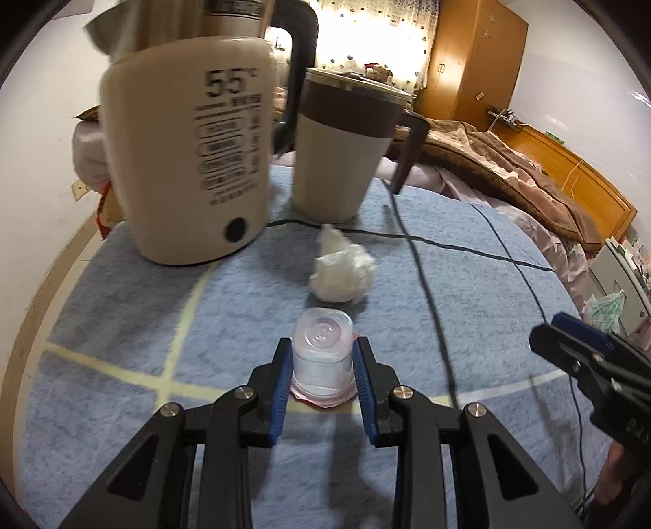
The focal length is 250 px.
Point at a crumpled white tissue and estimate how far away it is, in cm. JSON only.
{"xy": [342, 273], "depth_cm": 14.5}
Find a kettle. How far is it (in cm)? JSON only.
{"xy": [187, 151], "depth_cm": 11.4}
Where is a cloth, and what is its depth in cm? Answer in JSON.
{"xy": [122, 326], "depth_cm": 12.2}
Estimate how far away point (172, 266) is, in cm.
16.8
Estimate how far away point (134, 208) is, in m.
0.133
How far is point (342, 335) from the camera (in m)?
0.140
